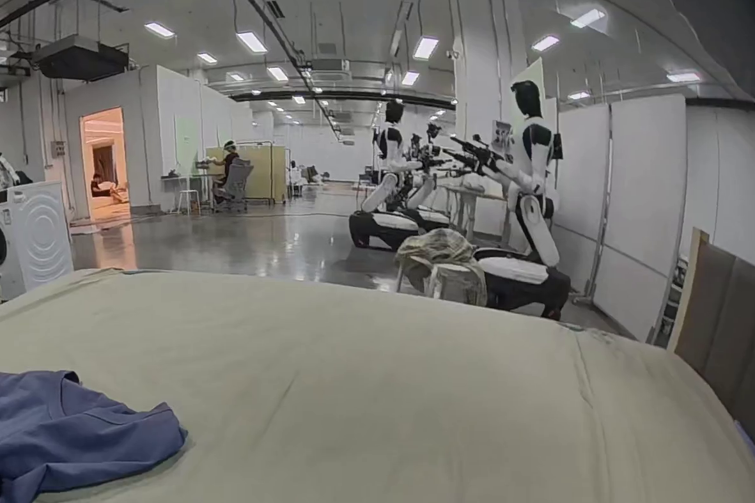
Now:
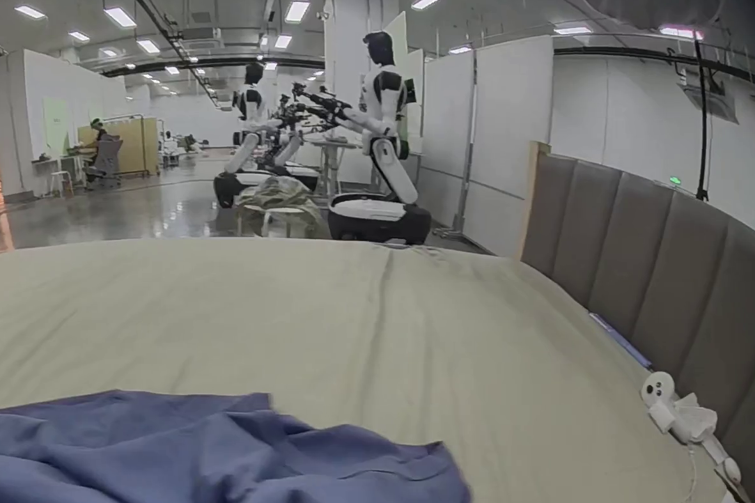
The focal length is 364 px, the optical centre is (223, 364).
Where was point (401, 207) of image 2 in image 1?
[543, 269]
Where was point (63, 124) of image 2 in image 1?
[193, 143]
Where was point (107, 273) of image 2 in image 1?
[311, 323]
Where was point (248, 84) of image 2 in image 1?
[389, 122]
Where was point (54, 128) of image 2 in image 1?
[184, 146]
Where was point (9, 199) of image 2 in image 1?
[135, 210]
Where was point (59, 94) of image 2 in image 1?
[189, 113]
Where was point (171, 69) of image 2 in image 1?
[297, 98]
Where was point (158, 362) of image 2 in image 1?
[429, 461]
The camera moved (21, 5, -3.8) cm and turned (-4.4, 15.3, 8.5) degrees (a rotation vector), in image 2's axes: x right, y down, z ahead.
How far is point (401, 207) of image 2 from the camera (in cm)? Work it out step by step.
Match in image 1: (543, 269)
Lens distortion: too large to triangulate
Depth by eye ≈ 209.9 cm
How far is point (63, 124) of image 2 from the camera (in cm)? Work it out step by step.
Match in image 1: (193, 143)
Lens distortion: too large to triangulate
Depth by eye ≈ 623.9 cm
